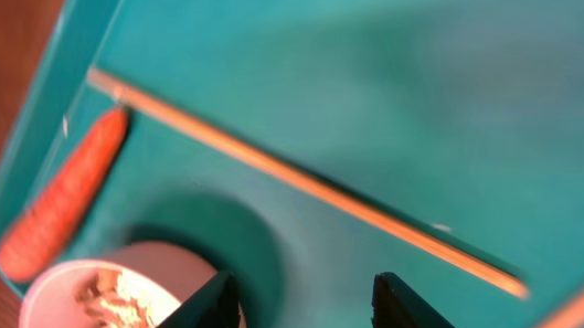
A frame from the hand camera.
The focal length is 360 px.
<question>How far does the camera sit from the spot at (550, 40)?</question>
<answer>5.6 inches</answer>
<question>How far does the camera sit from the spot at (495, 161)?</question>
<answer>6.2 inches</answer>
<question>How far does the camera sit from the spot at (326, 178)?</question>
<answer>7.1 inches</answer>
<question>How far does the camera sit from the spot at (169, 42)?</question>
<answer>7.4 inches</answer>
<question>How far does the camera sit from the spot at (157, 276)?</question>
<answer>6.7 inches</answer>
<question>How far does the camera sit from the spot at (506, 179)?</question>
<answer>6.2 inches</answer>
